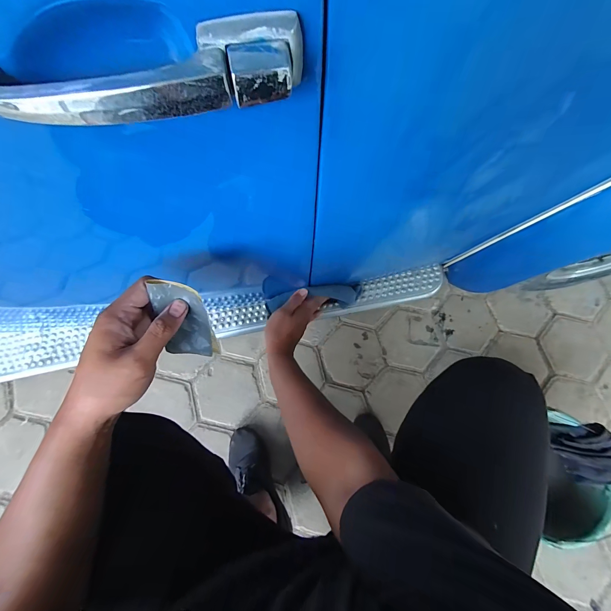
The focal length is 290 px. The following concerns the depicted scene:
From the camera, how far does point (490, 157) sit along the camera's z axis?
290 millimetres

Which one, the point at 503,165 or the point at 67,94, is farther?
the point at 503,165

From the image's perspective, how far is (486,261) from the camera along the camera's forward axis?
65.9cm

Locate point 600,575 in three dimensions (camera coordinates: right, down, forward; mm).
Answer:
(792, 725, 766)

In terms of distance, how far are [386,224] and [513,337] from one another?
831 mm

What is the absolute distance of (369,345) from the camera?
0.93 meters

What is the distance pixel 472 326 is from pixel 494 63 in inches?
35.80

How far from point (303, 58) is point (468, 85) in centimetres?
12.2

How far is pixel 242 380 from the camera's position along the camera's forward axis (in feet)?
2.94

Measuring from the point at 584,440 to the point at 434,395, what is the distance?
0.51 m

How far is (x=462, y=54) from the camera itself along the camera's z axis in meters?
0.18

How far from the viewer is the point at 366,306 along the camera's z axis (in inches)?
28.03

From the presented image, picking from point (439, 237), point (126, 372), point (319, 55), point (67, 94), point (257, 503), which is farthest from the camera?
point (257, 503)

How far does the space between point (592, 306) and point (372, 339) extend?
75.6 centimetres

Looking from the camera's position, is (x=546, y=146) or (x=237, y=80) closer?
(x=237, y=80)

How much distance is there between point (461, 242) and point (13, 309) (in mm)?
970

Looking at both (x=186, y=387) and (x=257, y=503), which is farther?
(x=186, y=387)

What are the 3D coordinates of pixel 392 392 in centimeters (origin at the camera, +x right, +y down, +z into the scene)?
(27.6, 27.5, 90.7)

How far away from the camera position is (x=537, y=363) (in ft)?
3.03

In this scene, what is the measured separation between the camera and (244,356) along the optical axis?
3.009ft

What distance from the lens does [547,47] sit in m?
0.19

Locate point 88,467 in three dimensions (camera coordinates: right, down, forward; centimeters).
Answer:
(-22.5, 16.9, 29.7)

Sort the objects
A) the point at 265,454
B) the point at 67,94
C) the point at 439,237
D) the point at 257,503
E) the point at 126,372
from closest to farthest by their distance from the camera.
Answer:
the point at 67,94 < the point at 126,372 < the point at 439,237 < the point at 257,503 < the point at 265,454
